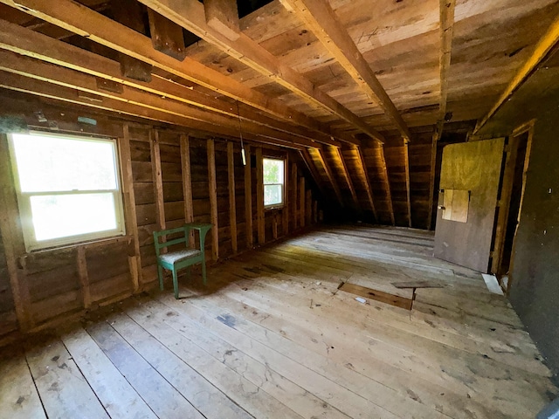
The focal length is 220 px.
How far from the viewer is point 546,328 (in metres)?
1.64

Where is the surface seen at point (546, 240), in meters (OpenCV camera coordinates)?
(2.11, 0.25, 1.76)

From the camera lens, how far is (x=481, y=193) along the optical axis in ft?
9.89

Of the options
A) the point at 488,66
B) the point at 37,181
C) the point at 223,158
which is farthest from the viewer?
the point at 223,158

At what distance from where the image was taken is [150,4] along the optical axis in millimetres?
826

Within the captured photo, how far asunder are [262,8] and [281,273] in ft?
9.42

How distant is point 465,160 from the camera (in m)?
3.17

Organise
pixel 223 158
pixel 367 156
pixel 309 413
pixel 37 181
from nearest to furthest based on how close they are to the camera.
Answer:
pixel 309 413 < pixel 37 181 < pixel 223 158 < pixel 367 156

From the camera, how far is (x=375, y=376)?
59.4 inches

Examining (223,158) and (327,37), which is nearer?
(327,37)

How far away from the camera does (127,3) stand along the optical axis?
1.13m

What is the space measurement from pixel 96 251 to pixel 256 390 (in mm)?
2203

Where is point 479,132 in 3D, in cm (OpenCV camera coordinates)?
(284, -110, 315)

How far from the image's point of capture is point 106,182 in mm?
2465

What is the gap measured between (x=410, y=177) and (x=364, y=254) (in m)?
1.97

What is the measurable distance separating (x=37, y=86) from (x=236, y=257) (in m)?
3.04

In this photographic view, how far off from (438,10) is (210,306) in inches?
111

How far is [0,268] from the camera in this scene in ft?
6.14

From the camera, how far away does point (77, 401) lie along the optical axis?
1376 millimetres

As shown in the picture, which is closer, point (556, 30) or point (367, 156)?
point (556, 30)

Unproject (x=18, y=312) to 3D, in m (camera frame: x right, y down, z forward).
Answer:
(-2.29, 0.90, 1.95)

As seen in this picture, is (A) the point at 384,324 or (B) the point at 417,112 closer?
(A) the point at 384,324

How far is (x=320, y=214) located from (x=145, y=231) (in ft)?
16.7
